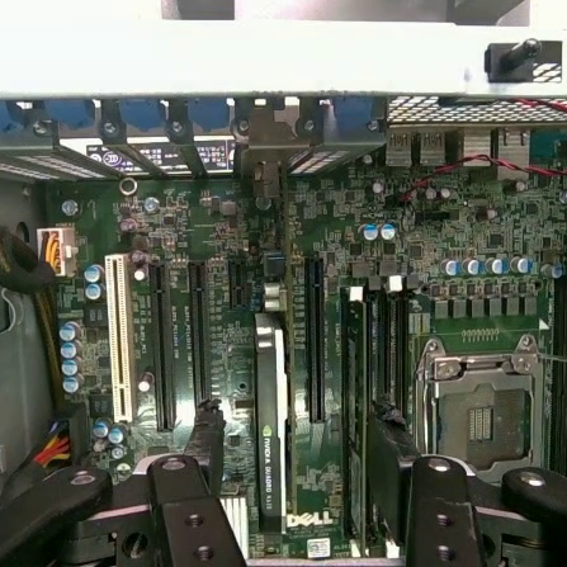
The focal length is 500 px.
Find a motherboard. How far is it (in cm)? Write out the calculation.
Pixel: (402, 294)
Endpoints: (64, 376), (554, 329)
Size in the image = sqrt((554 - 64)**2 + (376 - 329)**2) = 492 px
True size ~ 27.2 cm
Distance = focal length * true size / size in the image = 500 * 27.2 / 492 = 27.6 cm
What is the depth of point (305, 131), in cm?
15.6
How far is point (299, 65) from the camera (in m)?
0.113
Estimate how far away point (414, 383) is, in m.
0.279
